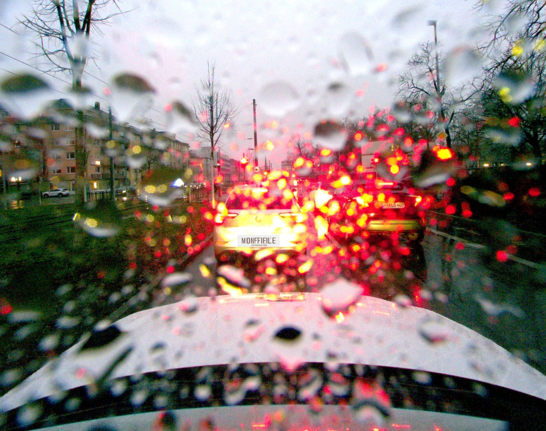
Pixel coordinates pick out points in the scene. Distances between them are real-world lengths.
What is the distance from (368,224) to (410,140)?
9.39 m

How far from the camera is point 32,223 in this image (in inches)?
482

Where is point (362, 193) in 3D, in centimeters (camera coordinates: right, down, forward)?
(204, -50, 683)

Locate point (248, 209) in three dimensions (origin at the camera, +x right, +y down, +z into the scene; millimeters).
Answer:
(-428, -123, 5329)

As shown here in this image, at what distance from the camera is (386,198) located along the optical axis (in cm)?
665

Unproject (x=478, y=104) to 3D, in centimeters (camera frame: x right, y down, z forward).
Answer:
(904, -484, 1276)

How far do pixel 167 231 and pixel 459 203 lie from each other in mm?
10765

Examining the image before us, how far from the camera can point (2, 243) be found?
8.14 m

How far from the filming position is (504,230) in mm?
8701

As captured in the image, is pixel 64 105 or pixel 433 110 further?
pixel 433 110

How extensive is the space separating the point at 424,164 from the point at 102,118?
232 feet

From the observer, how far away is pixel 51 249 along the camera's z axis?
7.04 metres

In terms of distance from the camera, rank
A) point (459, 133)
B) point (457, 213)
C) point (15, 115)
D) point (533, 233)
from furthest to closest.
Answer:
point (15, 115) → point (459, 133) → point (457, 213) → point (533, 233)

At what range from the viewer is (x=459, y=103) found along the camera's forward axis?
1522 centimetres

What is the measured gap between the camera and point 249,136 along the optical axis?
30.9 metres

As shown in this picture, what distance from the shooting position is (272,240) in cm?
521

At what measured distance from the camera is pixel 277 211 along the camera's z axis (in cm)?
533

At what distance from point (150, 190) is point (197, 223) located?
1252 inches

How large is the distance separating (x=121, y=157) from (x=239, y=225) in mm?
73791

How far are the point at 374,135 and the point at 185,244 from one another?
15.9 feet

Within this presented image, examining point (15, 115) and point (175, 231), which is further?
point (15, 115)

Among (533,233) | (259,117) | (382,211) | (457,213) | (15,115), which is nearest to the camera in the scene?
(382,211)

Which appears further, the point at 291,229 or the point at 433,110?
the point at 433,110
